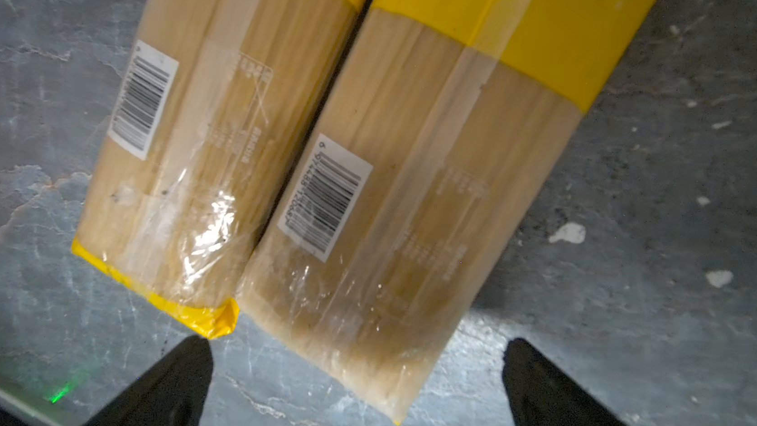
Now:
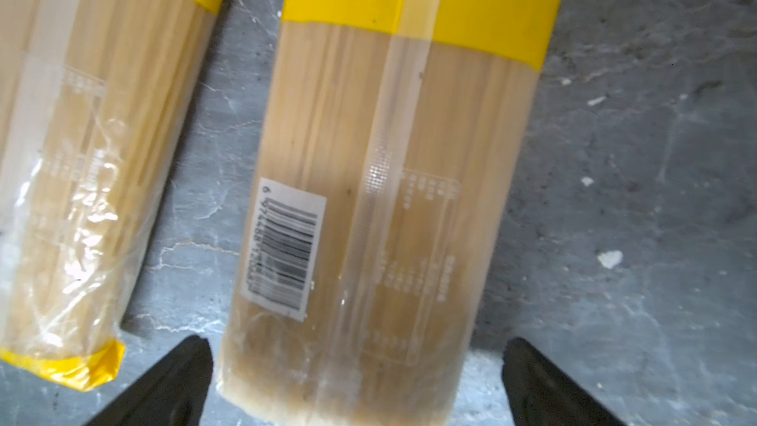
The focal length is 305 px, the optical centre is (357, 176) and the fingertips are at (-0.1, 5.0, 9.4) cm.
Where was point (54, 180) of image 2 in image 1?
[217, 151]
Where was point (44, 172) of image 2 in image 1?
[210, 143]
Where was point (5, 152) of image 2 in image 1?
[176, 123]
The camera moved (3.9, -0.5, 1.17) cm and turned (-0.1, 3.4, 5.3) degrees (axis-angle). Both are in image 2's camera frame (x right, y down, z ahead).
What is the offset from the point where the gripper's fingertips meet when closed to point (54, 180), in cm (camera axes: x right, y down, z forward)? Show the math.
In image 1: (217, 151)
Lens distortion: small
Corrected for the turn = (217, 151) rotated by (0.1, -3.4, -5.3) degrees = (193, 164)
Disparity in x = 193 - 54 = 139 px
Pixels from centre = 193 - 357 = -164 px
Depth = (focal length × move right - pixels from centre × move ahead) / disparity = (305 × 3.9 - (-164) × 1.17) / 139 = (1189.5 - (-191.88)) / 139 = 1381.38 / 139 = 9.9 cm
Right of the camera = (x - centre x) × depth / focal length = (54 - 357) × 9.9 / 305 = -9.8 cm
Down from the camera = (y - centre y) × depth / focal length = (180 - 176) × 9.9 / 305 = 0.1 cm
From the fingertips = (right, down, depth) - fingertips = (-9.8, 0.1, 9.9) - (-0.1, 5.0, 9.4) = (-9.7, -4.9, 0.5) cm
If I closed now, would that point be between the fingertips? no
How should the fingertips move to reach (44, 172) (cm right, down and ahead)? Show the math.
In image 1: (210, 143)
Lens distortion: small
Corrected for the turn = (210, 143) rotated by (0.1, -3.4, -5.3) degrees = (184, 156)
Disparity in x = 184 - 44 = 140 px
Pixels from centre = 184 - 357 = -173 px
Depth = (focal length × move right - pixels from centre × move ahead) / disparity = (305 × 3.9 - (-173) × 1.17) / 140 = (1189.5 - (-202.41)) / 140 = 1391.91 / 140 = 9.9 cm
Right of the camera = (x - centre x) × depth / focal length = (44 - 357) × 9.9 / 305 = -10.2 cm
Down from the camera = (y - centre y) × depth / focal length = (172 - 176) × 9.9 / 305 = -0.1 cm
From the fingertips = (right, down, depth) - fingertips = (-10.2, -0.1, 9.9) - (-0.1, 5.0, 9.4) = (-10.1, -5.1, 0.5) cm
If I closed now, would that point be between the fingertips? no
